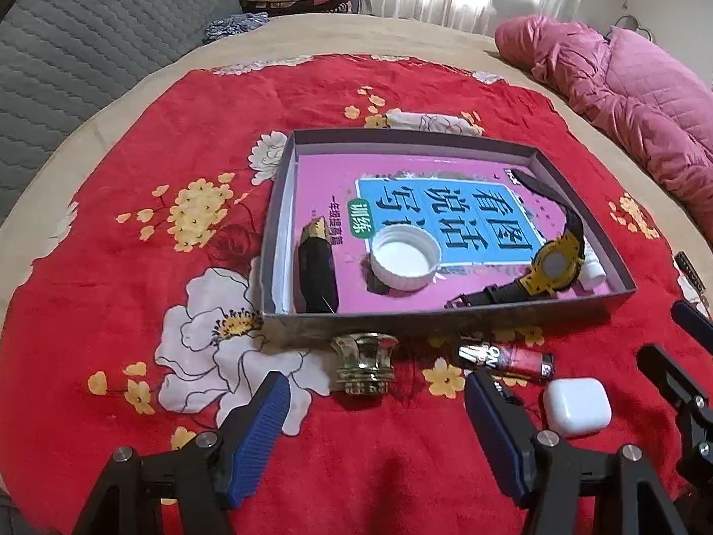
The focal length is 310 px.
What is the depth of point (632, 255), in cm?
29.4
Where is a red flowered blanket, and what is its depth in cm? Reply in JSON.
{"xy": [132, 338], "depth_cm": 16.1}
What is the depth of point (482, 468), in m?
0.158
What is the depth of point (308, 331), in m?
0.179
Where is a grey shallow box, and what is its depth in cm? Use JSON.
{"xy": [293, 327], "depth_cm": 17.4}
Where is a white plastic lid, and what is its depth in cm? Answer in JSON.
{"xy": [406, 256], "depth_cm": 22.7}
